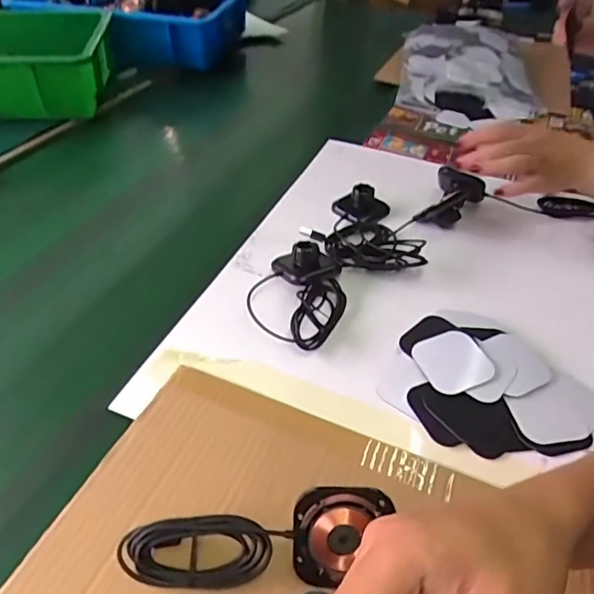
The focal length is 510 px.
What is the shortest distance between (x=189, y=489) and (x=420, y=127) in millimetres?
689

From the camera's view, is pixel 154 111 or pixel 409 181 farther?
pixel 154 111

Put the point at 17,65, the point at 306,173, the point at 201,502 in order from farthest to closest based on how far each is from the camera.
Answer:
the point at 306,173 → the point at 17,65 → the point at 201,502

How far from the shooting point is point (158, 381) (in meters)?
0.415

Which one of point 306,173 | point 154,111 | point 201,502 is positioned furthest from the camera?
point 154,111

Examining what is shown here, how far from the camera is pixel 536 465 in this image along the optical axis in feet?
1.225

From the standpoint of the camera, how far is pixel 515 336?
17.95 inches

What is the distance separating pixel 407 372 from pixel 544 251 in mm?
275

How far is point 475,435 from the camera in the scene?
1.270ft

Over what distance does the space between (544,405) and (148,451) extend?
0.309m

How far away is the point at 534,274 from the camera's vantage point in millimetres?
551

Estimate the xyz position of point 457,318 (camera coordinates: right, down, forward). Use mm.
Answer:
(149, 20, 474)

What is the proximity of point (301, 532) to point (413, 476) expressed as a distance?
102 millimetres

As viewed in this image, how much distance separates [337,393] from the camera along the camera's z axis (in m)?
0.417

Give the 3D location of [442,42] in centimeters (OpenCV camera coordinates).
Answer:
(28.3, -49.3, 98.8)

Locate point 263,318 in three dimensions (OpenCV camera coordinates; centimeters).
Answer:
(-2.9, 1.9, 44.7)

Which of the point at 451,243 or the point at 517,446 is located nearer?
the point at 517,446

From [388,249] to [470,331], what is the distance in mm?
127

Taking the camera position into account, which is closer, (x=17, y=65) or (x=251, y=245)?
(x=251, y=245)

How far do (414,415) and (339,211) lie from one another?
297 mm

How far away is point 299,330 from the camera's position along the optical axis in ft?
1.449

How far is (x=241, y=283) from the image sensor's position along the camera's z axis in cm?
53.2

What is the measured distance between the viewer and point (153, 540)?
0.299 metres
